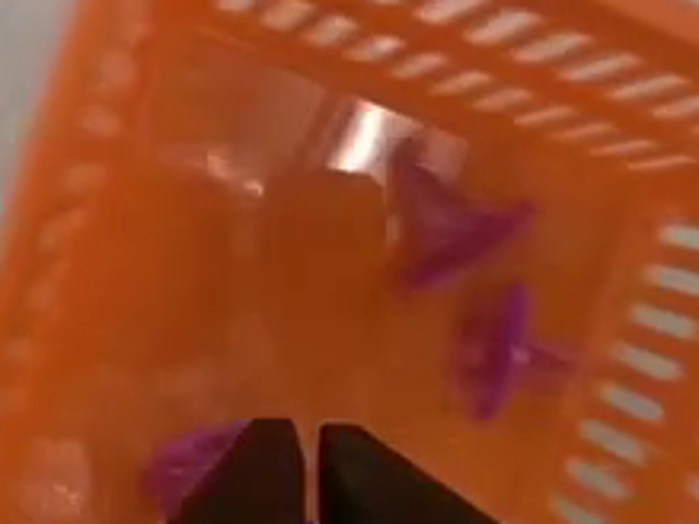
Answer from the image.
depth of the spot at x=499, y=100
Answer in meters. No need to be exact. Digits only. 0.16
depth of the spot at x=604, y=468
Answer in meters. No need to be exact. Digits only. 0.17
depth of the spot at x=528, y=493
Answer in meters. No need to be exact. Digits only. 0.18
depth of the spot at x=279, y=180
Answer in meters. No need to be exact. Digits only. 0.16
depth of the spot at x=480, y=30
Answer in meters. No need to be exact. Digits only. 0.14
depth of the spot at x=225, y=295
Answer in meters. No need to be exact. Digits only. 0.17
